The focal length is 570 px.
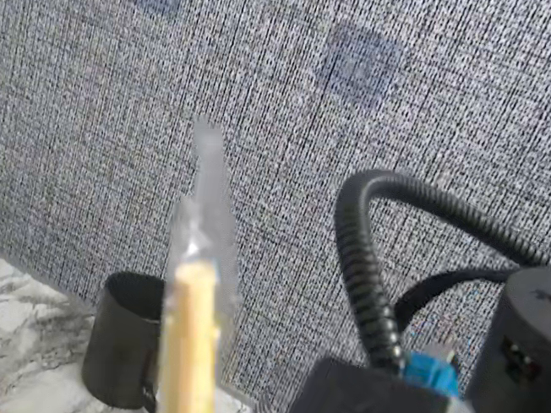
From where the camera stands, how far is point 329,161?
607 millimetres

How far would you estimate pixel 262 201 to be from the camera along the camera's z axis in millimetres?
629

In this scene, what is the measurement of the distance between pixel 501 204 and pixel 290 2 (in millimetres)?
269

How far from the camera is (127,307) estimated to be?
1.727 ft

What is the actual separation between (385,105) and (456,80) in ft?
0.21

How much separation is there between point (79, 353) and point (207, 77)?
305 mm

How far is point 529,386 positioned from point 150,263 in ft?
1.82

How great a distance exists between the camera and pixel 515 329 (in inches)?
6.52

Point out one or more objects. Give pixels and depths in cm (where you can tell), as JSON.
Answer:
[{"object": "clear packaging", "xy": [206, 207]}, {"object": "black cup", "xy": [124, 339], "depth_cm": 48.2}]

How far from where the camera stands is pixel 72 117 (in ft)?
2.16

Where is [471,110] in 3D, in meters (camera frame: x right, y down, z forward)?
(0.171, -0.083, 0.570)

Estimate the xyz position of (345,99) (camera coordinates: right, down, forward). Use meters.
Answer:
(0.062, -0.100, 0.590)

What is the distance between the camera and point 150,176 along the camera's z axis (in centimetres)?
65.2

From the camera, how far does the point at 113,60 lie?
2.071ft

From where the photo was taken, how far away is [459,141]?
578 mm
